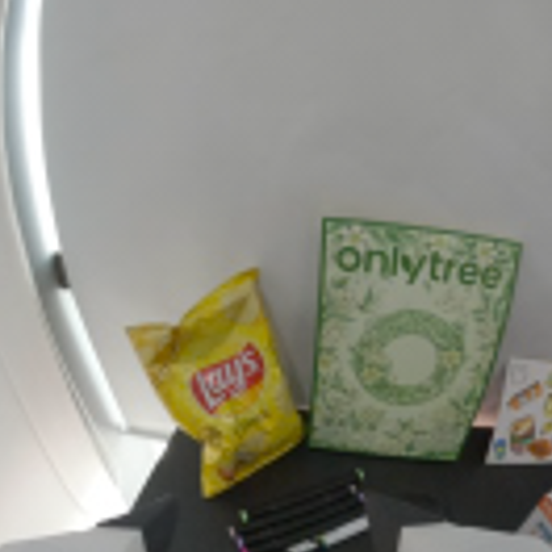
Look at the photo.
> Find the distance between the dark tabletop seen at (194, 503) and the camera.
Approximately 355 mm
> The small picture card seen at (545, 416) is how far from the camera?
Approximately 368 mm
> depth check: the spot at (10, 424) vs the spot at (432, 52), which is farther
The spot at (10, 424)
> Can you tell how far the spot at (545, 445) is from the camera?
Approximately 365 mm
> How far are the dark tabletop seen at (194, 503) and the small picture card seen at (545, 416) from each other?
Approximately 475 mm
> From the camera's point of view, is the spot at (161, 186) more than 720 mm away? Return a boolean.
False
